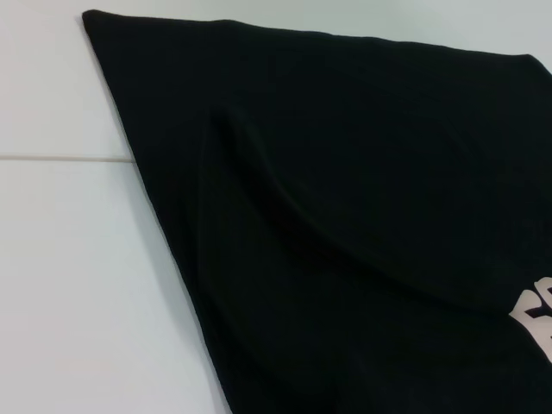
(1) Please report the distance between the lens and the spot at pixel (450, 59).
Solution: about 55.1 cm
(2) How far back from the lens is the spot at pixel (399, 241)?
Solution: about 32.2 cm
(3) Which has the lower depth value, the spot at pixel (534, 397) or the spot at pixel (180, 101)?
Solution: the spot at pixel (534, 397)
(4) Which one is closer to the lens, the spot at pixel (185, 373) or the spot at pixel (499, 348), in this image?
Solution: the spot at pixel (185, 373)
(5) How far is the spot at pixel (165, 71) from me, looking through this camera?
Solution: about 36.7 cm
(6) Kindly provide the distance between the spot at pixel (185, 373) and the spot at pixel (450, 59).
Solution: about 45.7 cm
